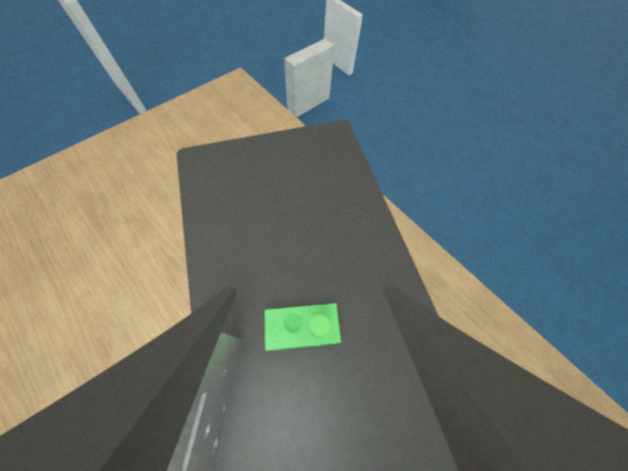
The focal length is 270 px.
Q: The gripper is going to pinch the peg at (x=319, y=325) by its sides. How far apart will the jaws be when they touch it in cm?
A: 2.4 cm
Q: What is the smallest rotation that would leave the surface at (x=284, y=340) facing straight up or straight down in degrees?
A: 0°
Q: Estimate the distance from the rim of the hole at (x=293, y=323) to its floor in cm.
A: 0.8 cm
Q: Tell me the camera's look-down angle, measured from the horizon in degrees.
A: 65°
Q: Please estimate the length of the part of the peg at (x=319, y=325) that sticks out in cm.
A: 3.0 cm
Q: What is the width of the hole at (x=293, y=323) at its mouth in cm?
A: 2.4 cm
